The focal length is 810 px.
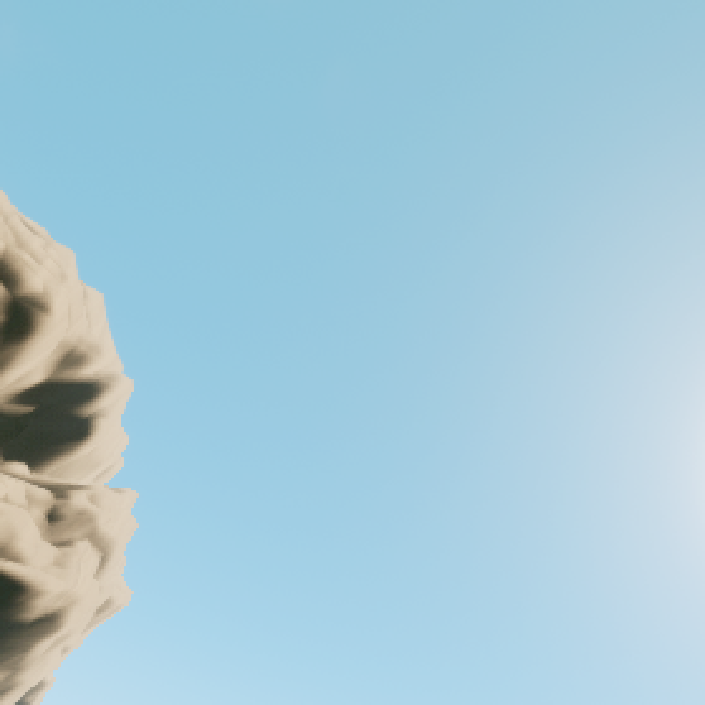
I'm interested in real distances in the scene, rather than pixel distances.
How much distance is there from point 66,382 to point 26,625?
9.63 metres

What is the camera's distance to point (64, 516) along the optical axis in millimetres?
32373

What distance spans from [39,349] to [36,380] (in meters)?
1.58

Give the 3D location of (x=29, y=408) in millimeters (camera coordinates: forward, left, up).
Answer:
(34503, 11920, -2802)

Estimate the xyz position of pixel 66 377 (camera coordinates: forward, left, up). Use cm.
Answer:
(3520, 1070, -167)

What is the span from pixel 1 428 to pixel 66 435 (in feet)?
9.21

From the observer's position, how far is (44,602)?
30215mm

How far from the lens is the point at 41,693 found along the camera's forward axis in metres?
47.5

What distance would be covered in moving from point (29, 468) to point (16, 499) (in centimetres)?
566

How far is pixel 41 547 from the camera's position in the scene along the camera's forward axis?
101 feet

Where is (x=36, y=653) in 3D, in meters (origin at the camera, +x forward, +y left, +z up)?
(32.72, 11.97, -12.10)

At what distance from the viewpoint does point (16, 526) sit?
97.8ft

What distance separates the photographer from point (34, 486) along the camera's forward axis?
31544 millimetres

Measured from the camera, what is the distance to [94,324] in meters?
36.2

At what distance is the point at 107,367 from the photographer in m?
36.7

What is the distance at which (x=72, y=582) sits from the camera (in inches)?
1228

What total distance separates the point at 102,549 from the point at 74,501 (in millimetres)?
2967
